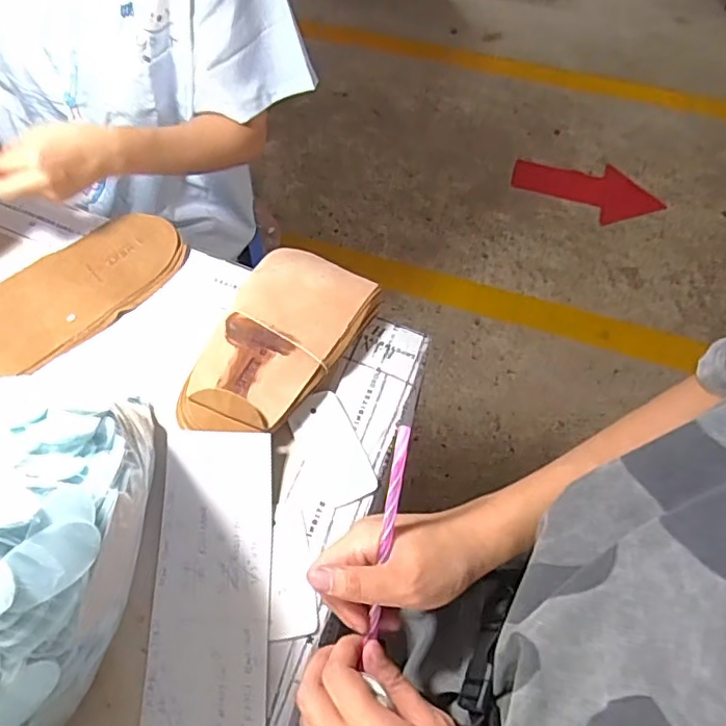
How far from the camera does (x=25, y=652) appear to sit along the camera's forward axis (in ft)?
0.974

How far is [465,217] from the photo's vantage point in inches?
76.94

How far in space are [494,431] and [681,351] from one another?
0.605 metres

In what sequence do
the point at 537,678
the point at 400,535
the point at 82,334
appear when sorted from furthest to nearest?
the point at 82,334
the point at 400,535
the point at 537,678

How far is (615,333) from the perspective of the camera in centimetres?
178.0

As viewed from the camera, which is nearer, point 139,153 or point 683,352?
point 139,153

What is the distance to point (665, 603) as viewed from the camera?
0.302 m

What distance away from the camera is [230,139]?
69.6 centimetres

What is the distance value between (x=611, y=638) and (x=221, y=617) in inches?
11.22

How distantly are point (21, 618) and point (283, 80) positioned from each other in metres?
0.630

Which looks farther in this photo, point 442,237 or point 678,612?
point 442,237

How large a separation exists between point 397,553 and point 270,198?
1693 millimetres

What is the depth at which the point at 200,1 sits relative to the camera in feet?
2.151

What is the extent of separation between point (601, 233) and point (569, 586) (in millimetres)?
1844

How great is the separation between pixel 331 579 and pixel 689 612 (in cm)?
19.7

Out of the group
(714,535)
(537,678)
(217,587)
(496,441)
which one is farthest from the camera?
(496,441)

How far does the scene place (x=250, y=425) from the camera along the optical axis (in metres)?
0.519

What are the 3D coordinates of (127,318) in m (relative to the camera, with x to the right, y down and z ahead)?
(-0.254, -0.048, 0.601)

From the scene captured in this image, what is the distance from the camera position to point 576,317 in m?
1.789

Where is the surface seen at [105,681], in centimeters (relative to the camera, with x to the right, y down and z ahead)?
(-19.8, 24.3, 43.4)

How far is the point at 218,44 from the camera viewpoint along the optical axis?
80.2 cm

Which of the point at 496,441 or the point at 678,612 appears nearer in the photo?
the point at 678,612

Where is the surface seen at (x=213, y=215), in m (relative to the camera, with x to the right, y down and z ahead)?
(-0.238, -0.233, 0.897)
